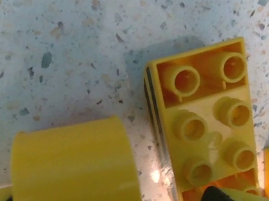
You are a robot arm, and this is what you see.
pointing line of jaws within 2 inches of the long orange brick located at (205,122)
yep

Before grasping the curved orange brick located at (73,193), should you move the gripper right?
nope

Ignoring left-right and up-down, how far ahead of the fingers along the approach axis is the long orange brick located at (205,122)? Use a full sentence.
The approach-axis offset between the TCP and the long orange brick located at (205,122) is 7 millimeters.

